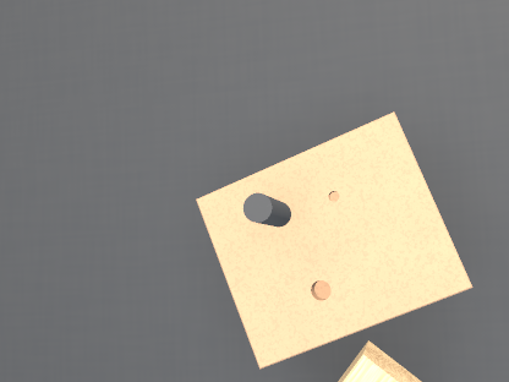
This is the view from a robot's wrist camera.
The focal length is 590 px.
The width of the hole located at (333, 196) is 0.004 m.
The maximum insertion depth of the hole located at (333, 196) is 0.003 m.
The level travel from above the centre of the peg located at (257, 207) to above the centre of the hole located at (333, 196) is 0.023 m.
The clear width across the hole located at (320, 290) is 0.008 m.
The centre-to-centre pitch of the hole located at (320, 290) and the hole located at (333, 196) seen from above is 0.038 m.
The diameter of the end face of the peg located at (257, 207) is 0.010 m.
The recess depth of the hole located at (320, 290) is 0.009 m.
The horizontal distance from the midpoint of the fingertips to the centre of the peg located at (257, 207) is 0.060 m.
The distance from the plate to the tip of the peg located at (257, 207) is 0.036 m.
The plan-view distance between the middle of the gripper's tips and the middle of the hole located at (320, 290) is 0.026 m.
